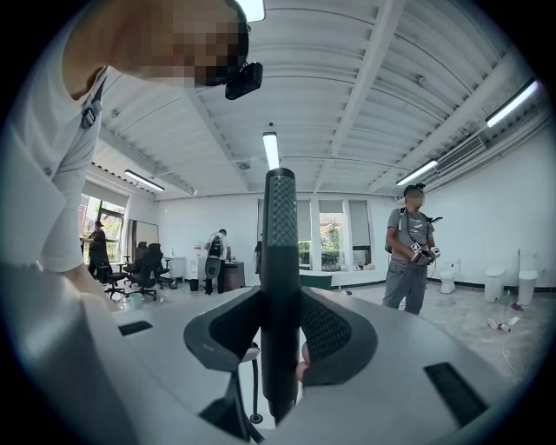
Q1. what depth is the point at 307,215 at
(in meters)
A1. 3.80 m

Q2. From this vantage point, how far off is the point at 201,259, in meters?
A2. 3.28 m

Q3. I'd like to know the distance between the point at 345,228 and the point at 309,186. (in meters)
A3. 1.62 m

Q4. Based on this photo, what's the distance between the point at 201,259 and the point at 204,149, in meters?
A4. 2.81 m

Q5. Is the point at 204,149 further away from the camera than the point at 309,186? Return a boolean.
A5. false

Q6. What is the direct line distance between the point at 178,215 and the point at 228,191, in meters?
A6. 2.02 m

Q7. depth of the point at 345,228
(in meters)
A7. 3.66 m

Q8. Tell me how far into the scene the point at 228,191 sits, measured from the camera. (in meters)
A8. 3.68 m

